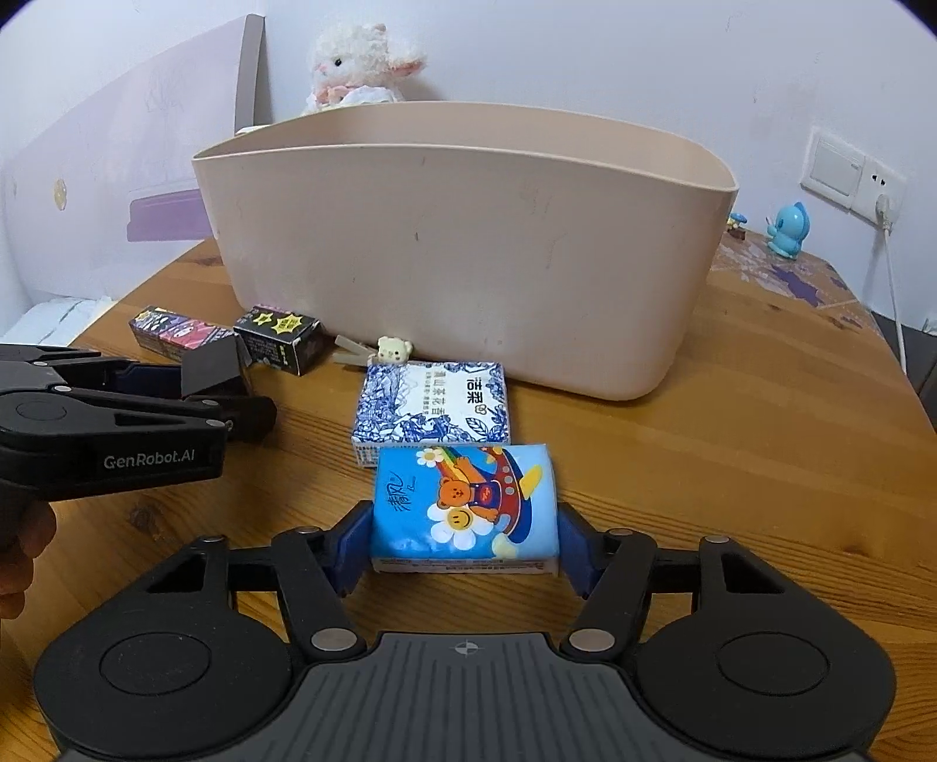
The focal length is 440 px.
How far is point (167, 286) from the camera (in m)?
0.319
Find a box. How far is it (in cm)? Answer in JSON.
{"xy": [447, 403], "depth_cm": 18.1}
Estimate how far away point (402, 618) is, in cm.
13.8
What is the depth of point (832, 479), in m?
0.176
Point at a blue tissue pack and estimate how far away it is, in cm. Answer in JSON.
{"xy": [450, 506], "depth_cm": 13.2}
